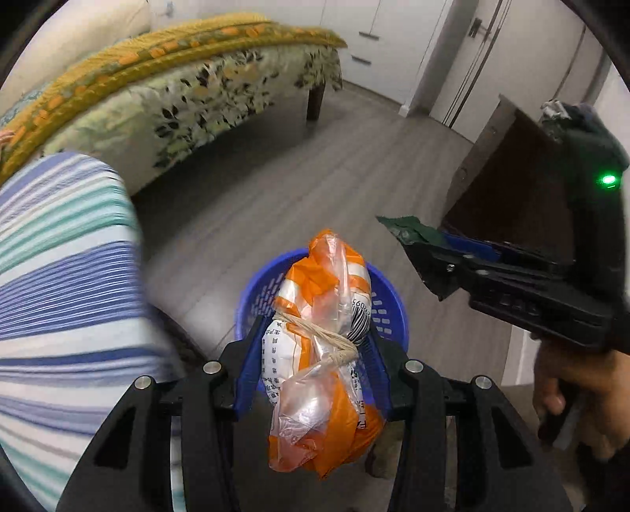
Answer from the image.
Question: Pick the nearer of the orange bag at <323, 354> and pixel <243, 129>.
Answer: The orange bag at <323, 354>

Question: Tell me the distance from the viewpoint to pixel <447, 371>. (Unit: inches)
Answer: 22.8 in

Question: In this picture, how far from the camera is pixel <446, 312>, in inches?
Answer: 26.6 in

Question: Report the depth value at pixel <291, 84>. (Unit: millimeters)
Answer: 705 mm

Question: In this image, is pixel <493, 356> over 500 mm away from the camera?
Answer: Yes

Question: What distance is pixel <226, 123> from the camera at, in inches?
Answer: 23.6 in

